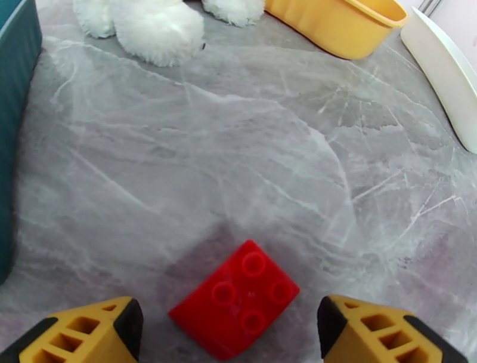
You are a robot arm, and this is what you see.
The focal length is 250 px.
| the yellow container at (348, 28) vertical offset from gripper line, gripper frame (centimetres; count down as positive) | -12.6 |
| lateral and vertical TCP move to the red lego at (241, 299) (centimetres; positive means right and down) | 0.1, -0.6 |
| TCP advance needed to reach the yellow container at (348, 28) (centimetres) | 12.9 |
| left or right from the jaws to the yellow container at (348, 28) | right |
